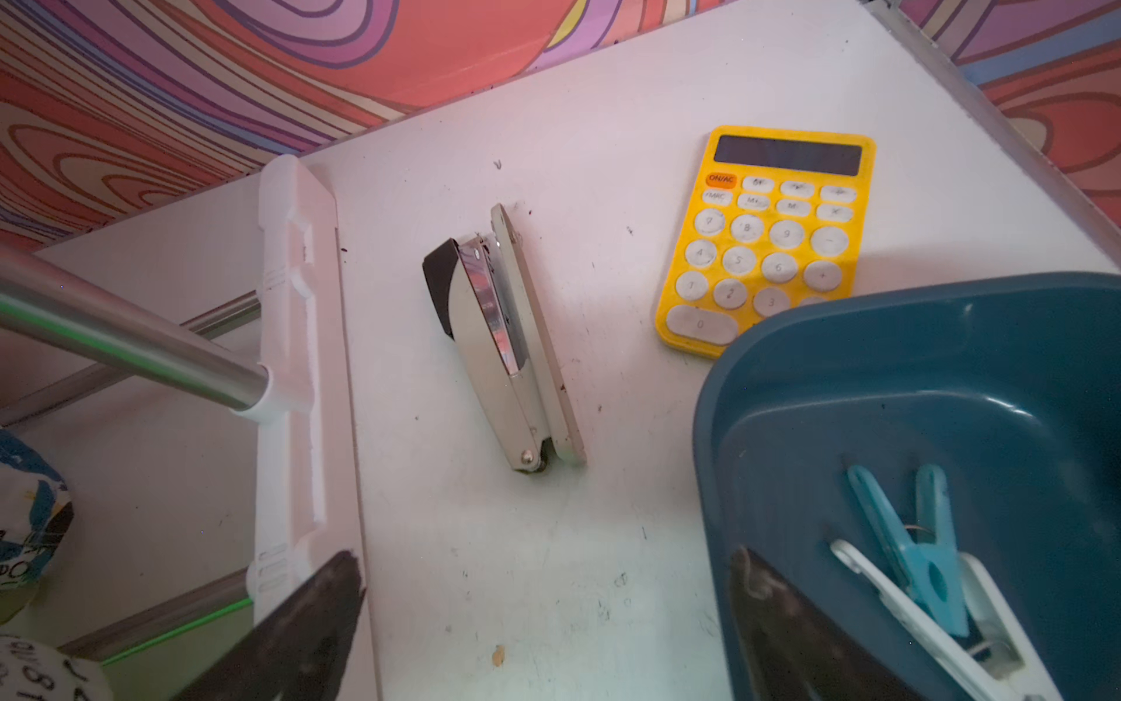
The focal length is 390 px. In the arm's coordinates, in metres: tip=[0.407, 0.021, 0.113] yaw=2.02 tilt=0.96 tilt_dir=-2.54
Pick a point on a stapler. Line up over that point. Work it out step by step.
Stapler: at (476, 271)
Spot straight below the gripper: (587, 573)
Error right in the picture: about -0.057 m
Error up in the picture: about 0.147 m
Picture right, in the arm's axes = (cos(yaw), sin(yaw)) = (cos(2.02), sin(2.02)) = (-0.434, 0.901)
Picture up, in the arm's axes = (-sin(yaw), cos(yaw)) = (-0.901, -0.434)
Move = error right * picture right + error up * picture up = -0.057 * (-0.434, 0.901) + 0.147 * (-0.901, -0.434) = (-0.108, -0.115) m
Goal = tip + move = (0.407, 0.021) + (-0.108, -0.115) = (0.299, -0.094) m
Distance to move = sqrt((-0.108)^2 + (-0.115)^2) = 0.158 m
Already lined up (within 0.02 m)? 0.158 >= 0.02, so no
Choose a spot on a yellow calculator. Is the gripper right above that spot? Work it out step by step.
Yellow calculator: at (768, 242)
Spot straight below the gripper: (587, 573)
Error right in the picture: about 0.106 m
Error up in the picture: about 0.149 m
Picture right, in the arm's axes = (cos(yaw), sin(yaw)) = (cos(2.02), sin(2.02)) = (-0.434, 0.901)
Picture up, in the arm's axes = (-sin(yaw), cos(yaw)) = (-0.901, -0.434)
Move = error right * picture right + error up * picture up = 0.106 * (-0.434, 0.901) + 0.149 * (-0.901, -0.434) = (-0.180, 0.031) m
Goal = tip + move = (0.407, 0.021) + (-0.180, 0.031) = (0.227, 0.052) m
Distance to move = sqrt((-0.180)^2 + 0.031^2) = 0.183 m
Lined up (within 0.02 m)? 0.183 >= 0.02, so no
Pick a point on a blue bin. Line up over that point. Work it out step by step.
Blue bin: at (967, 375)
Spot straight below the gripper: (587, 573)
Error right in the picture: about 0.166 m
Error up in the picture: about 0.071 m
Picture right, in the arm's axes = (cos(yaw), sin(yaw)) = (cos(2.02), sin(2.02)) = (-0.434, 0.901)
Picture up, in the arm's axes = (-sin(yaw), cos(yaw)) = (-0.901, -0.434)
Move = error right * picture right + error up * picture up = 0.166 * (-0.434, 0.901) + 0.071 * (-0.901, -0.434) = (-0.136, 0.119) m
Goal = tip + move = (0.407, 0.021) + (-0.136, 0.119) = (0.271, 0.140) m
Distance to move = sqrt((-0.136)^2 + 0.119^2) = 0.181 m
Already lined up (within 0.02 m)? 0.181 >= 0.02, so no
